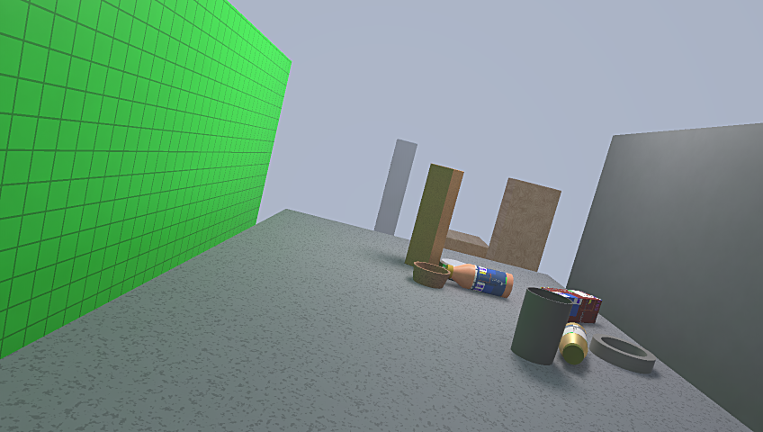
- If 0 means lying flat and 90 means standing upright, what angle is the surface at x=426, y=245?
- ~90 degrees
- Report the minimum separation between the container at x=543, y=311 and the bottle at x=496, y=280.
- ~28.0 centimetres
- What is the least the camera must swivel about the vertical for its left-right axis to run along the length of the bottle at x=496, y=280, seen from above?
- ~1 degree
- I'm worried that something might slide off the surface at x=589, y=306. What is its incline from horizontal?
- ~90 degrees
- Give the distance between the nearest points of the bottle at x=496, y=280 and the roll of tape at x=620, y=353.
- ~21.3 centimetres
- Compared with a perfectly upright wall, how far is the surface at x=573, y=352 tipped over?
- ~0 degrees
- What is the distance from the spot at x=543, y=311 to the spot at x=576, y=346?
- ~8.3 centimetres
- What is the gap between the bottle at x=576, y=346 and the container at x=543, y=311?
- ~0.9 centimetres
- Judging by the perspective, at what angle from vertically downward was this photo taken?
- ~83 degrees
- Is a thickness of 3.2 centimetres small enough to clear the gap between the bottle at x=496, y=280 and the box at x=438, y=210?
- Yes
